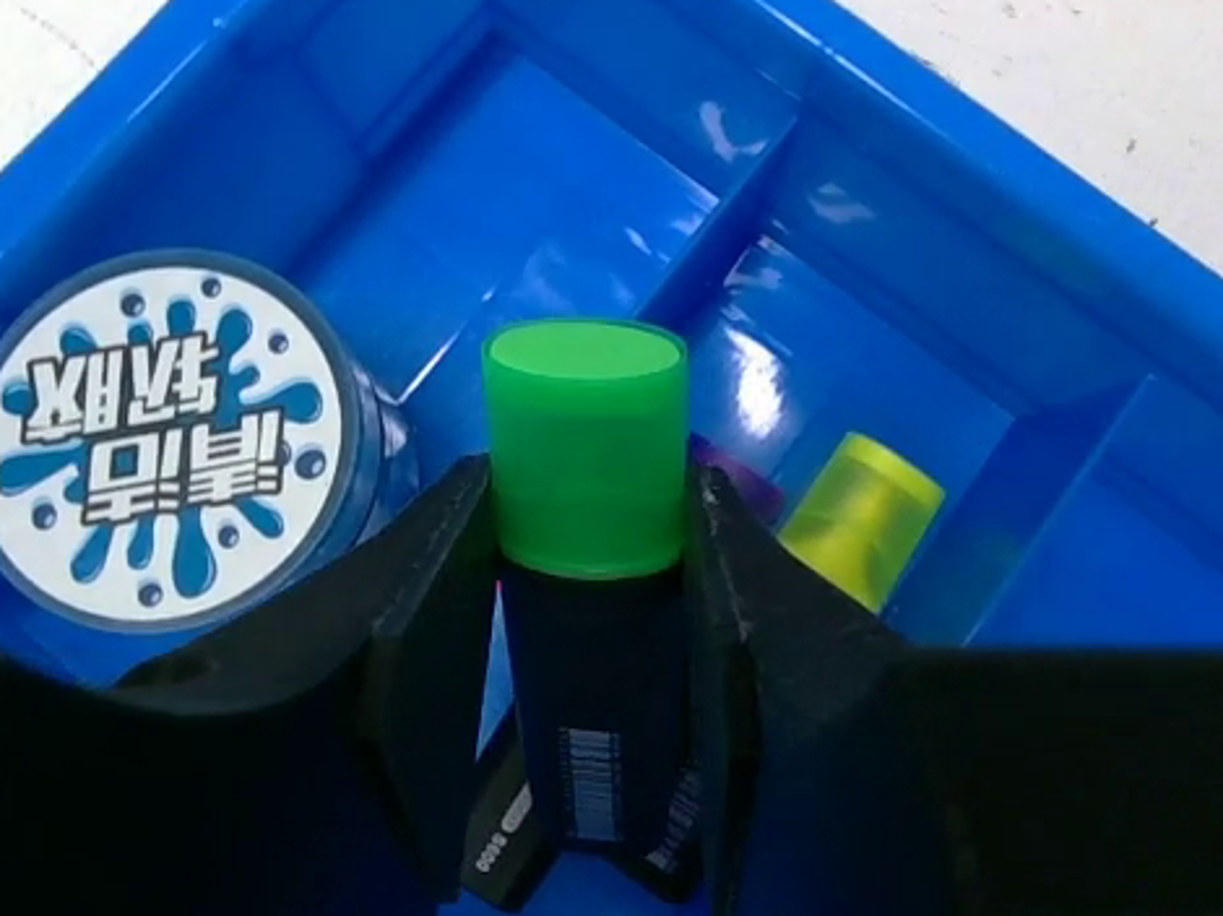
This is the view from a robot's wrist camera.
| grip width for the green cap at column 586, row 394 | 2.5 centimeters |
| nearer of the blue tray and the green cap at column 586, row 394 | The green cap |
